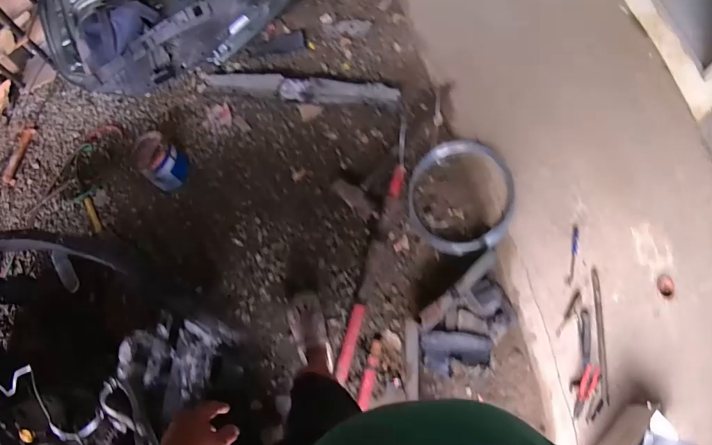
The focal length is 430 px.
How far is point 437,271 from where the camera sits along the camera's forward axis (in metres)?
1.458

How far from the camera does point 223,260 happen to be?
1.506 m

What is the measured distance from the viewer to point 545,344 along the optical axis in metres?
1.287

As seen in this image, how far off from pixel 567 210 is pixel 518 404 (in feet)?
2.396

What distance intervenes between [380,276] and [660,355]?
110.3 centimetres

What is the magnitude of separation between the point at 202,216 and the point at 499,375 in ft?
4.056

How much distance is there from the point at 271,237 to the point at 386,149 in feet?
1.778

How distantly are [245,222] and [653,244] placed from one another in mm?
1577

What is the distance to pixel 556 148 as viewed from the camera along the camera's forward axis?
150.7 centimetres

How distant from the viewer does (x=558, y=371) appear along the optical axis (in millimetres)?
1259

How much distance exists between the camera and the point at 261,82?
1.775 meters

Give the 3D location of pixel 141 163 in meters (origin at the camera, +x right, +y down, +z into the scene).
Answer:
(-0.802, -0.232, 1.445)

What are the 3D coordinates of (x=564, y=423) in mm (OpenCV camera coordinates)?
(686, 667, 1192)

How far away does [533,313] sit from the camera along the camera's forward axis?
1.326 m

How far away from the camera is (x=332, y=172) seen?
1.592 m

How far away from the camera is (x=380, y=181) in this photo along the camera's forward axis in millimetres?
1572

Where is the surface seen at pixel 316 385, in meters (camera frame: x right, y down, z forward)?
(-0.103, 0.393, 0.991)
